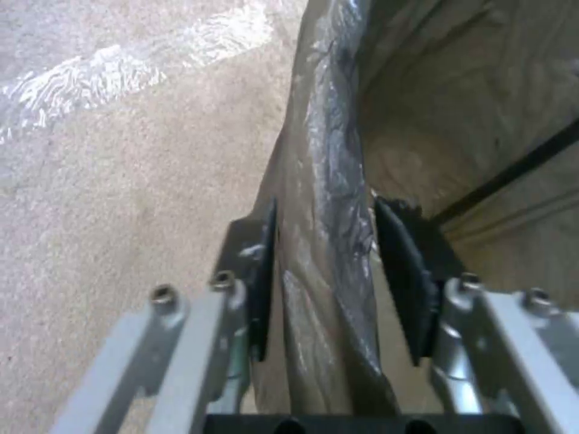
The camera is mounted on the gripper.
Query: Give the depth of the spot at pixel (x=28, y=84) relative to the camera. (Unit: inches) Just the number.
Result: 10.4
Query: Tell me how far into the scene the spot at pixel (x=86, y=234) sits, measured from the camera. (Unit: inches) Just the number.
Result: 9.9
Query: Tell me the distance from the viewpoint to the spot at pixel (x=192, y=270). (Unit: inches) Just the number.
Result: 10.6
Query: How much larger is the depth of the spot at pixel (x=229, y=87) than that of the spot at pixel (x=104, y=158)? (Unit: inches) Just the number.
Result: 2.1
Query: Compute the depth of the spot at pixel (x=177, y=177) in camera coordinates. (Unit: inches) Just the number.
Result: 11.2
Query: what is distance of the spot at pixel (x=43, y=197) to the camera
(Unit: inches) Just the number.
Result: 9.8
